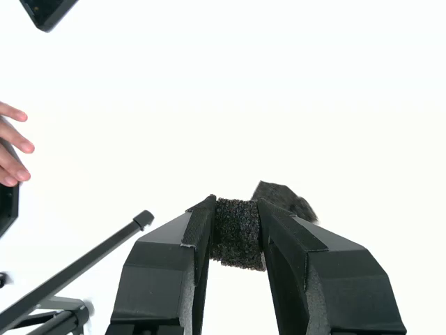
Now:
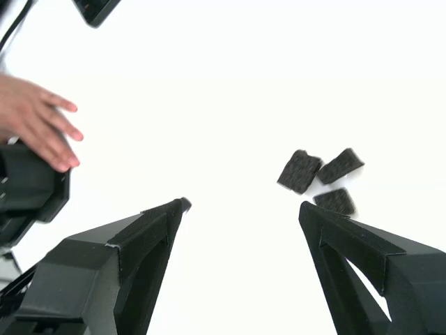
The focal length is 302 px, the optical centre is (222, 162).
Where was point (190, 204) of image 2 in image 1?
[153, 217]
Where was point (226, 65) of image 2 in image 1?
[188, 76]
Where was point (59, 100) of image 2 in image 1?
[6, 108]
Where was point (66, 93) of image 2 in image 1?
[14, 101]
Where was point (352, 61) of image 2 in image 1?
[312, 75]
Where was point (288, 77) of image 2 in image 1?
[250, 89]
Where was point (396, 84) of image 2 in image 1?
[352, 100]
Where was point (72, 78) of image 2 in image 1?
[20, 85]
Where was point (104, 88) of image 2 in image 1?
[58, 96]
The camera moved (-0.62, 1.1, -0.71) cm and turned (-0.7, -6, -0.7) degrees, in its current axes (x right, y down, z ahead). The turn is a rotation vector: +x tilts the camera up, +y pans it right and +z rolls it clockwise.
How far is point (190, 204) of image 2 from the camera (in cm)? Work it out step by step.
In image 1: (153, 217)
Lens distortion: small
With the camera's turn undone = (153, 217) rotated by (0.7, 6, 0.7) degrees = (185, 212)
Parallax in y = 212 - 204 = 8 px, too small to triangulate
Depth ~ 37.7 cm
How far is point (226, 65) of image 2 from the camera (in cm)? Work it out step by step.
In image 1: (188, 76)
Lens distortion: small
With the camera's turn undone = (188, 76) rotated by (0.7, 6, 0.7) degrees = (221, 72)
Parallax in y = 72 - 65 = 7 px, too small to triangulate
Depth ~ 36.7 cm
